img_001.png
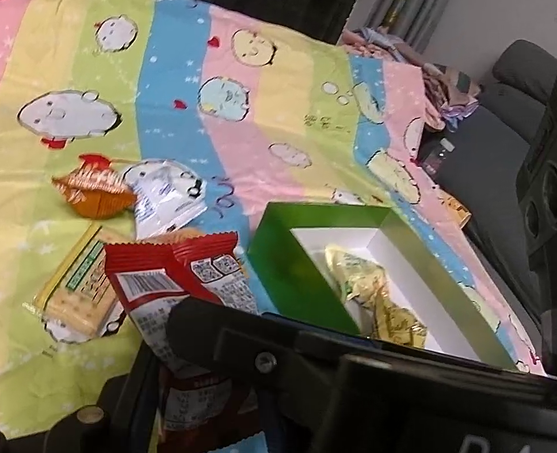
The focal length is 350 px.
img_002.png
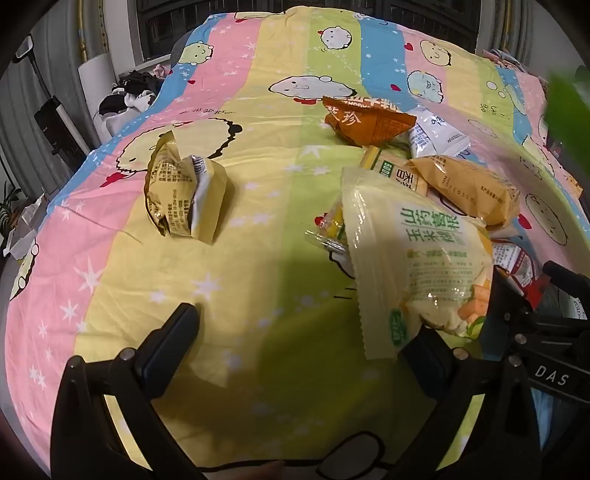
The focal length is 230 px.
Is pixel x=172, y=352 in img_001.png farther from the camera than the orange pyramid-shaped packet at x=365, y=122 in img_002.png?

no

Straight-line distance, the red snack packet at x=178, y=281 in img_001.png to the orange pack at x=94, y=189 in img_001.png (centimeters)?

approx. 21.3 centimetres

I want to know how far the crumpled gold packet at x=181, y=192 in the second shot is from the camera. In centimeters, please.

approx. 10.7 centimetres

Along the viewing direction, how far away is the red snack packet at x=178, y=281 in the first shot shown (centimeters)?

approx. 12.0 centimetres

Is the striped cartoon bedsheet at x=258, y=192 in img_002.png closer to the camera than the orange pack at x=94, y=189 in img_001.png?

yes

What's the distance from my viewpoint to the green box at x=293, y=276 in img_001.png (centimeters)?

approx. 30.4 centimetres

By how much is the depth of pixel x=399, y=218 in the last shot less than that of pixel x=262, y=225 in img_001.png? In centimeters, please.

26.1 centimetres

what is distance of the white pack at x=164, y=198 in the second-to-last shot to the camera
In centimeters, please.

approx. 31.8 centimetres

